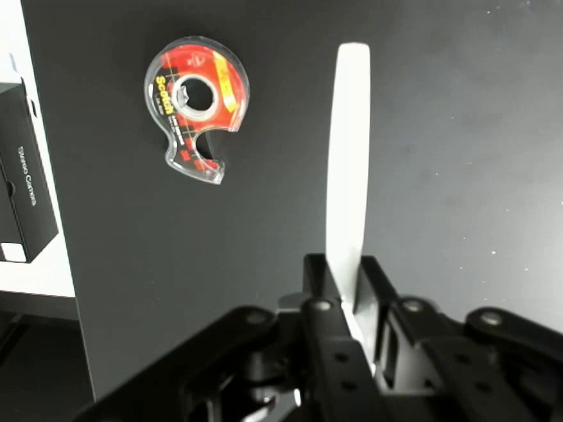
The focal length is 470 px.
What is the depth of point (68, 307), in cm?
88.2
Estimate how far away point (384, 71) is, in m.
0.29
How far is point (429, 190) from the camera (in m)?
0.33
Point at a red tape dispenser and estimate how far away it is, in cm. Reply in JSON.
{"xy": [197, 87], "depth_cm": 30.6}
